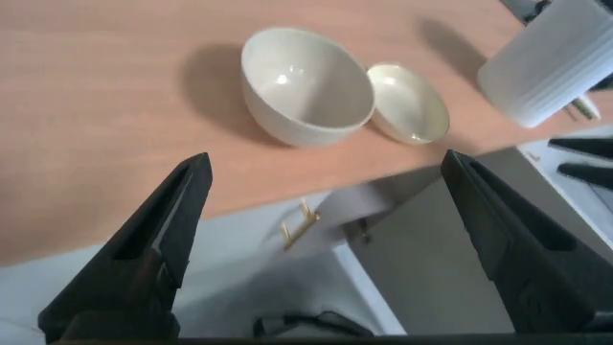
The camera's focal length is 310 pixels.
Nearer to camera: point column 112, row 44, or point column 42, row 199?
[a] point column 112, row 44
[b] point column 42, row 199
[b]
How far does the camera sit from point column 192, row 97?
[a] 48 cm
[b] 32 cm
[b]
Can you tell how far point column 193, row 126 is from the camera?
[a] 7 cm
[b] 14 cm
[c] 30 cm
[c]
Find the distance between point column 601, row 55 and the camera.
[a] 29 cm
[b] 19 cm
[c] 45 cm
[c]
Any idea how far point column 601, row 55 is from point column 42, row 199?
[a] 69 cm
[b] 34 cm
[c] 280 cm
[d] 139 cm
[a]
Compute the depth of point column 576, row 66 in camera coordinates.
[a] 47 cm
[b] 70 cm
[a]
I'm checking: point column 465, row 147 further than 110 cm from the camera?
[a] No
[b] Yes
[a]
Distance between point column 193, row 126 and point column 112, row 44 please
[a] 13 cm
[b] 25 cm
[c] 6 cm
[a]
